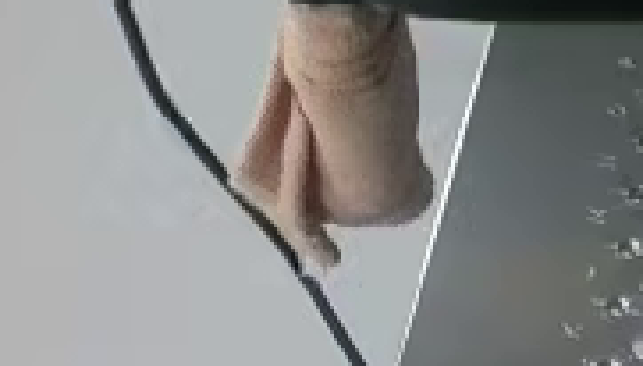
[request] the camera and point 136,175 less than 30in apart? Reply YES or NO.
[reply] NO.
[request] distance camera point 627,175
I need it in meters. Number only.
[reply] 0.348
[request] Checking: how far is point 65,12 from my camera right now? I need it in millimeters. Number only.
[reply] 1249
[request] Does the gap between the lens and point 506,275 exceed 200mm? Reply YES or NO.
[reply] YES.
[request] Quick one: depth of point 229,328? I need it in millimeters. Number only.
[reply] 1081
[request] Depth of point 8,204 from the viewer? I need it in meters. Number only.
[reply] 1.164
